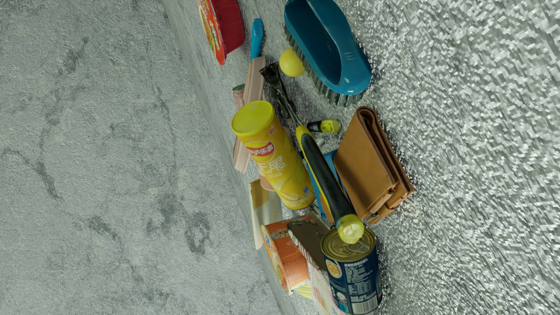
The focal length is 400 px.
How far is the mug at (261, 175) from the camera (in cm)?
81.3
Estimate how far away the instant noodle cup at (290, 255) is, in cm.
82.6
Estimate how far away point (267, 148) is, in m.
0.638
